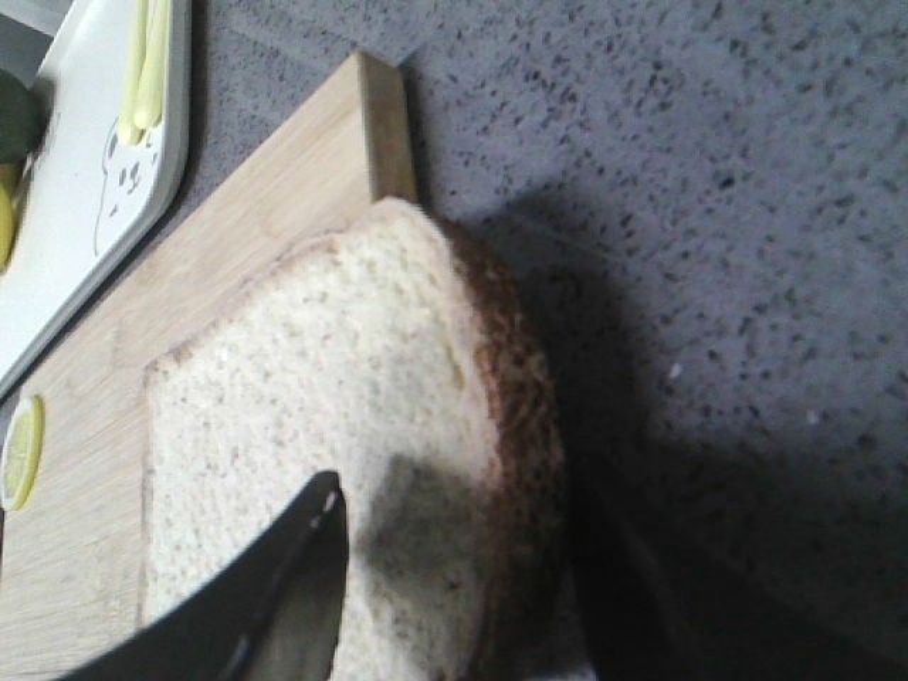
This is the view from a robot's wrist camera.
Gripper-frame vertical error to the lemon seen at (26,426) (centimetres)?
Move the gripper 10.5 cm down.
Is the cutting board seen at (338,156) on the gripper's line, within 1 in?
no
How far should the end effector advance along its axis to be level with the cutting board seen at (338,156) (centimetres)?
Roughly 9.9 cm.
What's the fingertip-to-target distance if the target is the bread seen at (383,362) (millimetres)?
I'd put it at 34 mm.
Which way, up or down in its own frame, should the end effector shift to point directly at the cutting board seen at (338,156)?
The gripper should go up.
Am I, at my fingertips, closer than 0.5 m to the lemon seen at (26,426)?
yes
